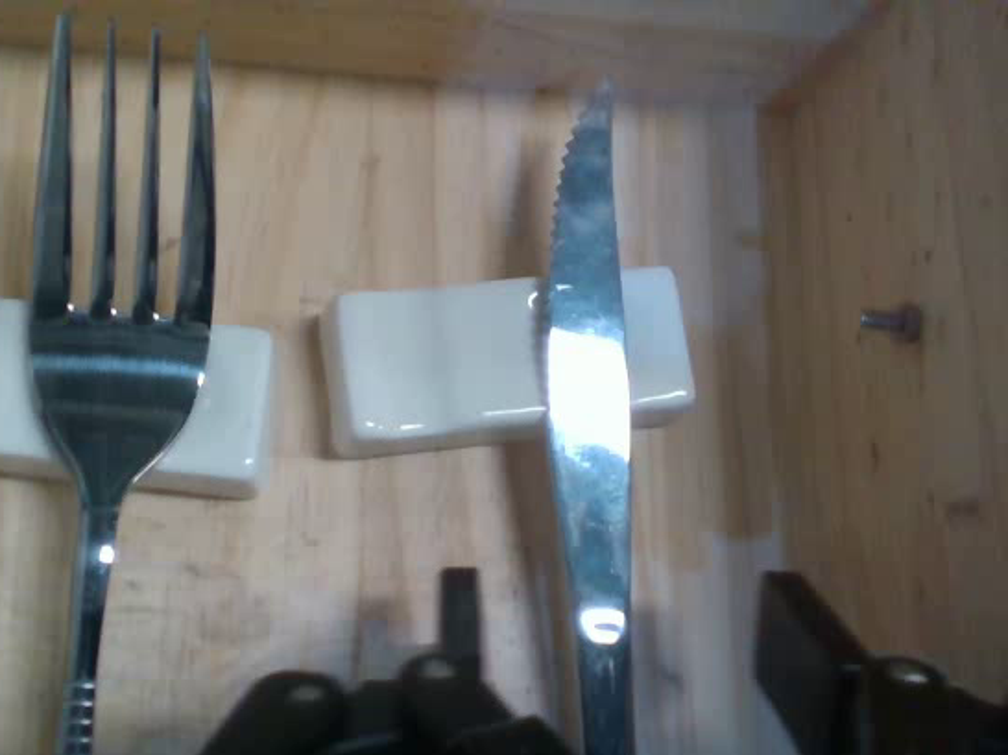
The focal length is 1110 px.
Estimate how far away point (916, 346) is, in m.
0.209
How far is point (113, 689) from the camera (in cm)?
21.5
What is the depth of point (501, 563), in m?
0.233
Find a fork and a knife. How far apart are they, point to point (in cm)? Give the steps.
Fork: at (108, 397), depth ≈ 20.8 cm
Knife: at (589, 445), depth ≈ 22.8 cm
Offset in the image plane ≈ 9.3 cm
Depth offset = 22.8 - 20.8 = 2.0 cm
Straight-line distance = sqrt(offset in the image plane^2 + depth offset^2) = sqrt(9.3^2 + 2.0^2) = 9.5 cm
